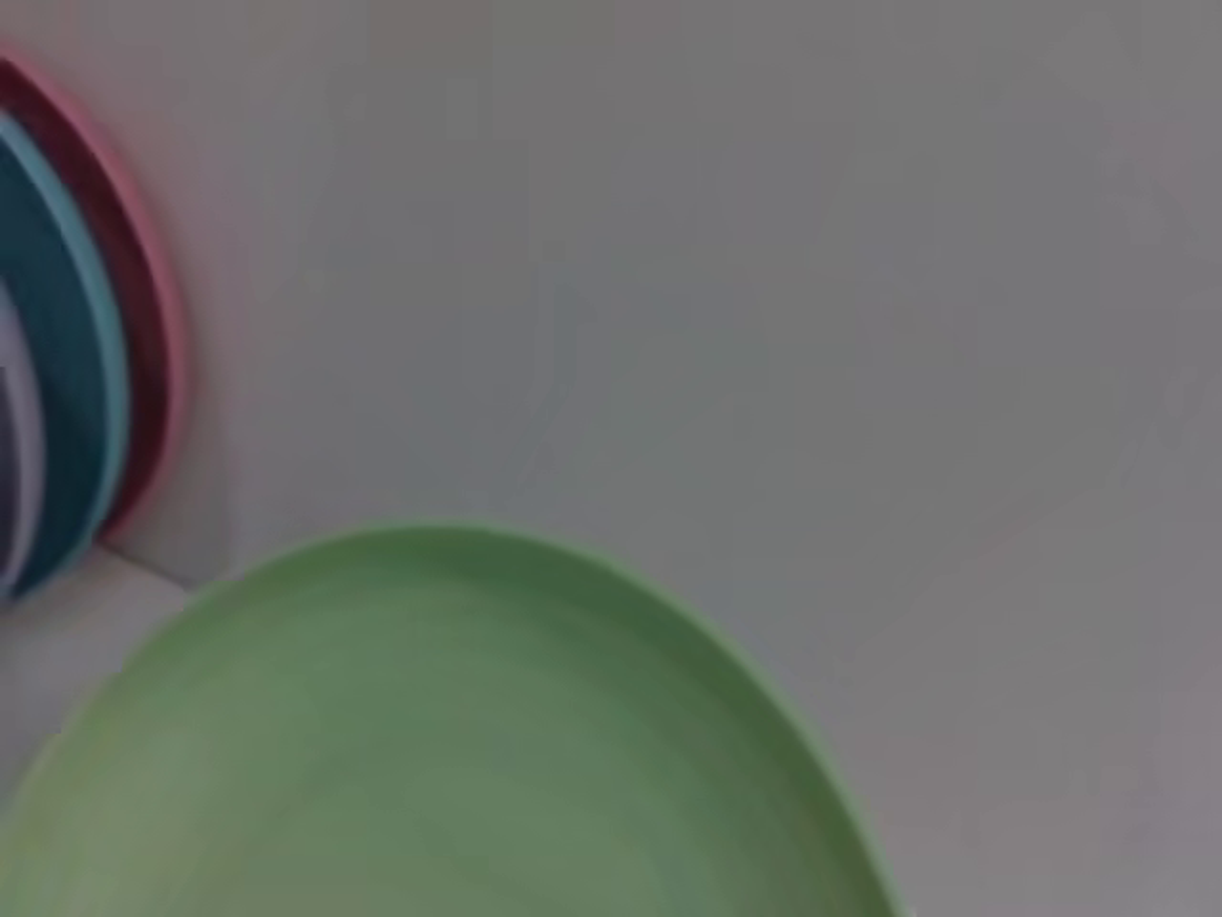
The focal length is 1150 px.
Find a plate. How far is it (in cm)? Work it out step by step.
Position in the image: (52, 272)
Endpoints: (56, 176), (75, 559)
Apparent span = sqrt((75 - 56)**2 + (559 - 176)**2) = 383 px
True span ~ 12.3 cm
Distance = focal length * true span / apparent span = 1150 * 12.3 / 383 = 36.9 cm
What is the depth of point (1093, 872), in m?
0.416
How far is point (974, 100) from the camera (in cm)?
30.8
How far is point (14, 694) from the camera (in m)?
0.402
